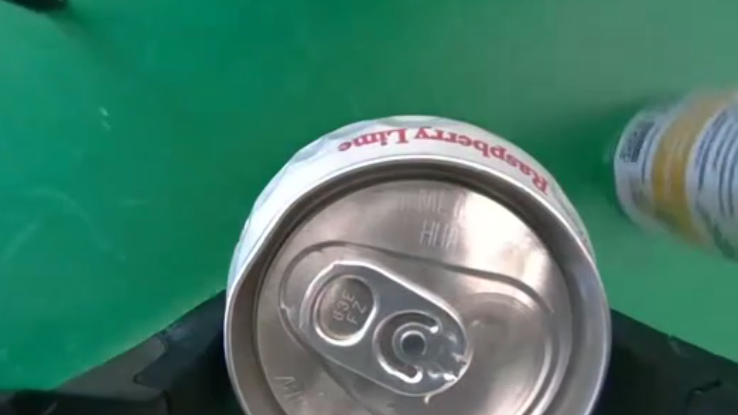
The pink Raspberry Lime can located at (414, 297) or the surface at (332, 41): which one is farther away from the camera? surface at (332, 41)
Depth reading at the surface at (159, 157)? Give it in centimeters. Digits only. 19
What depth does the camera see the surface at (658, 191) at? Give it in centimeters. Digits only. 15
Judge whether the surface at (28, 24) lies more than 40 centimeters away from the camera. no
